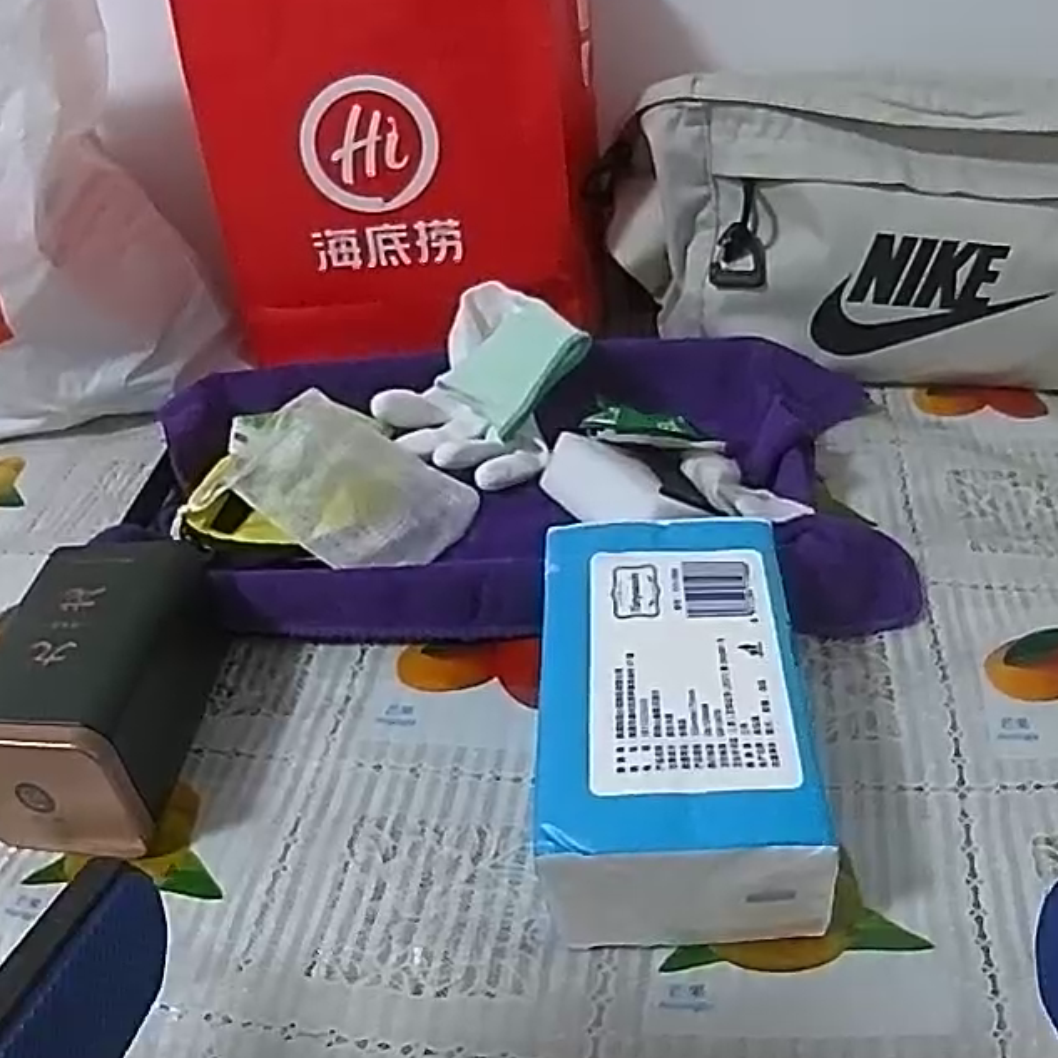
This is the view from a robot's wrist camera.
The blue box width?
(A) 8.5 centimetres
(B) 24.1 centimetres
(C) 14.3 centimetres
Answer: (A)
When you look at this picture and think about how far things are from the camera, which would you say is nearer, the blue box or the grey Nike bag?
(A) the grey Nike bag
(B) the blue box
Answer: (B)
